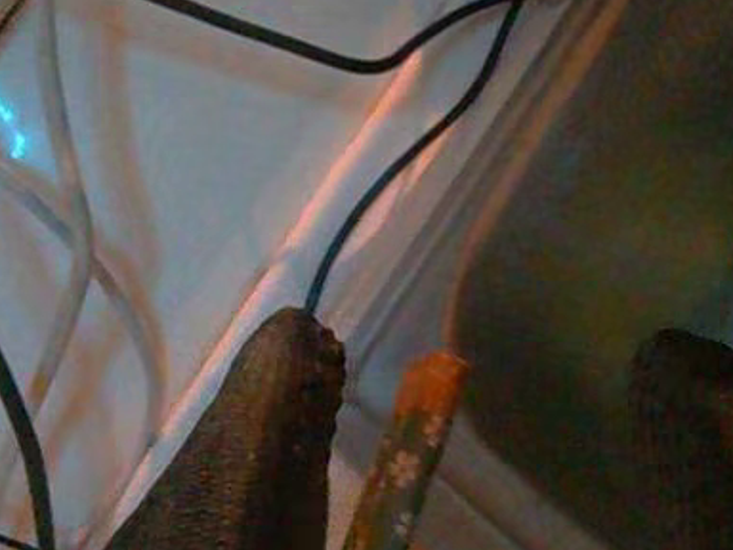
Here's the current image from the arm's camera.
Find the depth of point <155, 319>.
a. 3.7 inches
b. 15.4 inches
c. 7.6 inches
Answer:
b
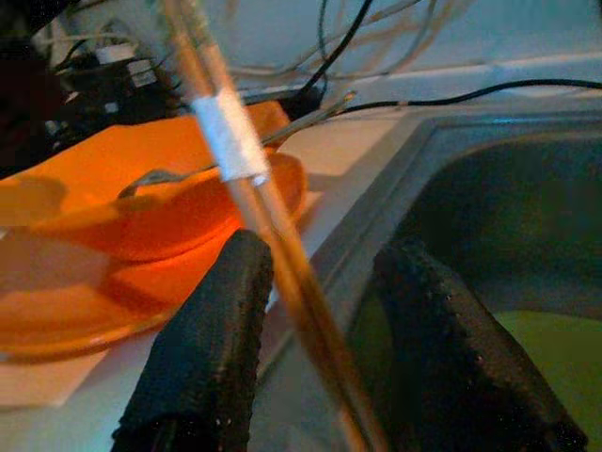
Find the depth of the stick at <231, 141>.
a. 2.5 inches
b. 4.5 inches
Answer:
b
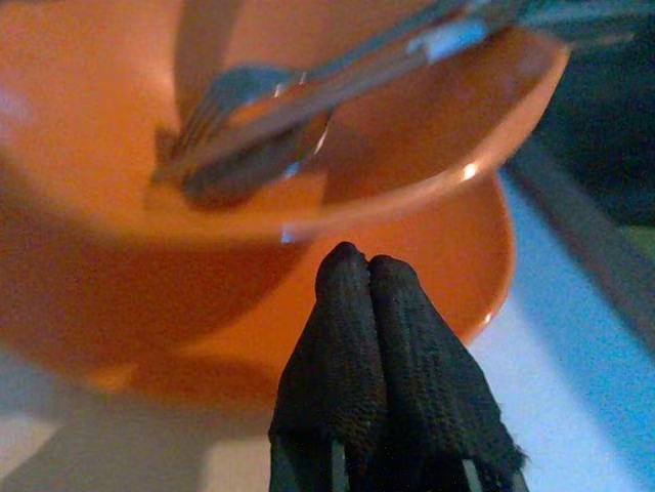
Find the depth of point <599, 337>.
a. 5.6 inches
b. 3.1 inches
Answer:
a
